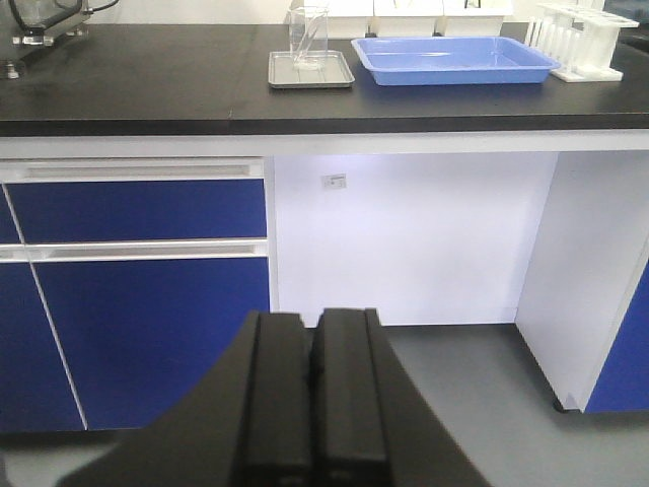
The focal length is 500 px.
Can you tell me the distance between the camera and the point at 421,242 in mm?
1259

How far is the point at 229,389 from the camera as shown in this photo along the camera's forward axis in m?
0.085

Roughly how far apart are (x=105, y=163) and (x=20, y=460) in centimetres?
70.9

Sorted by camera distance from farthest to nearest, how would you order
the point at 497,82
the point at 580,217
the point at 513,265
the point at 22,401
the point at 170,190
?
the point at 513,265, the point at 580,217, the point at 22,401, the point at 497,82, the point at 170,190

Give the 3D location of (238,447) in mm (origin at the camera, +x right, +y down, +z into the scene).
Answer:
(-11, 31, 70)

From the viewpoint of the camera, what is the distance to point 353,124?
2.324 feet

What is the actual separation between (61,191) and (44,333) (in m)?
0.292

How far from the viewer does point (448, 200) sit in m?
1.200

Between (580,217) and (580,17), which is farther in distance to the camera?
(580,217)

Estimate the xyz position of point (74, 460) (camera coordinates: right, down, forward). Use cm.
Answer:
(-49.8, 48.5, 104.4)

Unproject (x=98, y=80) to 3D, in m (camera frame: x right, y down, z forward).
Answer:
(-0.365, -0.243, 0.848)

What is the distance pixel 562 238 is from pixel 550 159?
0.182 m

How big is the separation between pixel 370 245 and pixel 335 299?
7.48 inches

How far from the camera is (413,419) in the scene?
3.17 inches

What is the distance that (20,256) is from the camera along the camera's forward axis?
2.672ft

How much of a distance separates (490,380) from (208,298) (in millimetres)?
754

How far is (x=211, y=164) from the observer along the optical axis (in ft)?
2.465

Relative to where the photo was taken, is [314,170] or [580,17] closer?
[580,17]

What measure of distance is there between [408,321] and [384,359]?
133.1 centimetres

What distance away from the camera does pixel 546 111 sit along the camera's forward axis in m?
0.729

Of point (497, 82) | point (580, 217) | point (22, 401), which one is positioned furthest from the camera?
point (580, 217)

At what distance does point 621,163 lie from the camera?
3.060 ft

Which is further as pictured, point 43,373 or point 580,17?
point 43,373
